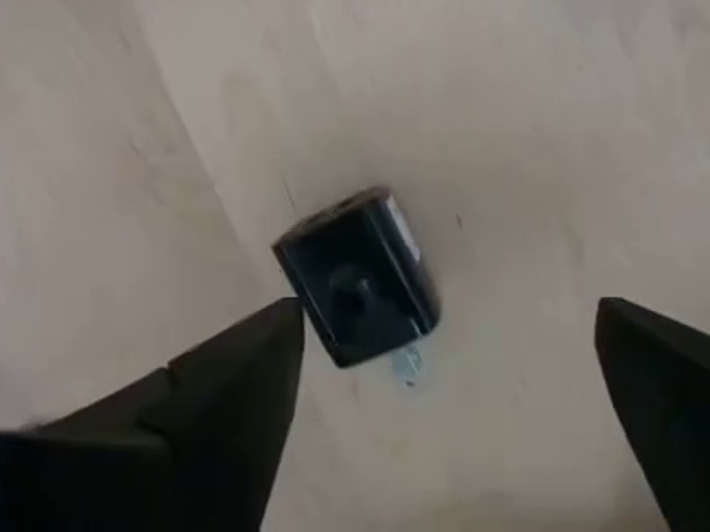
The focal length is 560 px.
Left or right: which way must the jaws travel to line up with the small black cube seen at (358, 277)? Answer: left
